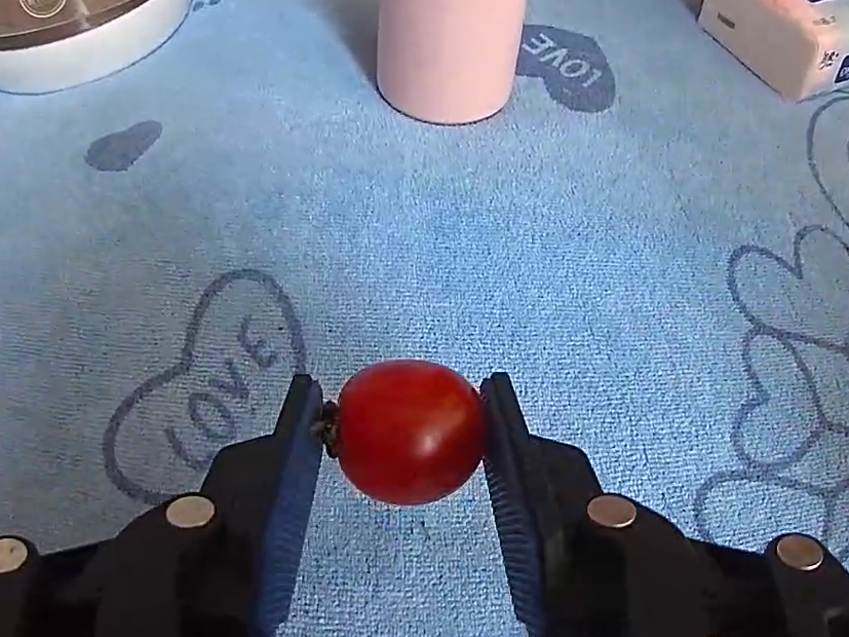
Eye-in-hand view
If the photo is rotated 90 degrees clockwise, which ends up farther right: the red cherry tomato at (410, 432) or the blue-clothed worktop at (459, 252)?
the blue-clothed worktop
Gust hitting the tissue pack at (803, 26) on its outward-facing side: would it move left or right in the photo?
left
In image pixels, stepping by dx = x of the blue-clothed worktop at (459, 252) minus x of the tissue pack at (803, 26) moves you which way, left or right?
left
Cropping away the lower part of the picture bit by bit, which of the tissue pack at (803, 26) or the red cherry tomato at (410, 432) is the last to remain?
the tissue pack
